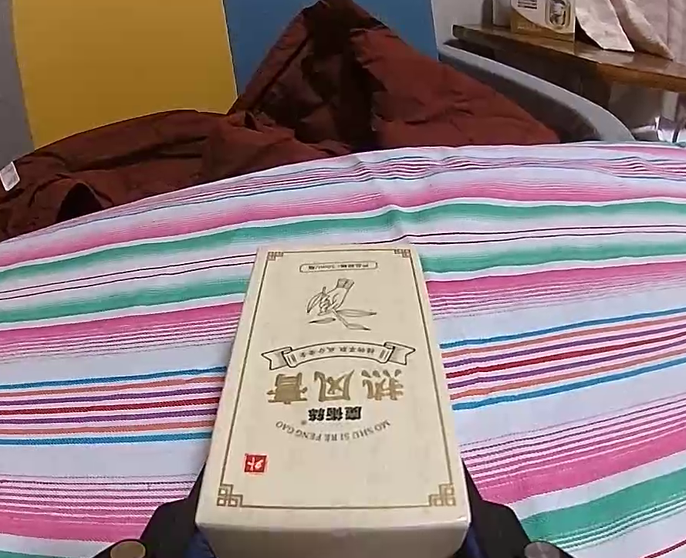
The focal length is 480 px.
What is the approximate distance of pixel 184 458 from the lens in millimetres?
142

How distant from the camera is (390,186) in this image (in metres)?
0.293

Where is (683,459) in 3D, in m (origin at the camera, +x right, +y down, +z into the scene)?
(0.120, 0.059, 0.125)

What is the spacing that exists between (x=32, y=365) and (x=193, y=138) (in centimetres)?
60.1

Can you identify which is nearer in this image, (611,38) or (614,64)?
(614,64)

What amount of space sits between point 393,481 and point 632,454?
0.336 feet

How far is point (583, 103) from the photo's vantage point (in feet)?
1.759

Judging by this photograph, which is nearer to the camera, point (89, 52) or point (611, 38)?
point (89, 52)

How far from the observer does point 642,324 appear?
0.182m

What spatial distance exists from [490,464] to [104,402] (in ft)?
0.466

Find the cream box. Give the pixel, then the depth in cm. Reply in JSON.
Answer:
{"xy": [336, 414], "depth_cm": 9.9}

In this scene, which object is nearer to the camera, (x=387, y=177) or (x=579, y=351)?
(x=579, y=351)

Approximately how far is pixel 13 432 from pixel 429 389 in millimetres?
160

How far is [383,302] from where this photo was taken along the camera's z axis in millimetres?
129

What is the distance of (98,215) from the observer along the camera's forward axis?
0.296m

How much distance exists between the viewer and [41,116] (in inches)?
26.70

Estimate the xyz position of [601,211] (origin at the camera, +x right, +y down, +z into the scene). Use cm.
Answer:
(16.2, -4.7, 26.5)

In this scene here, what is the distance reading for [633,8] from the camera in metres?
0.869
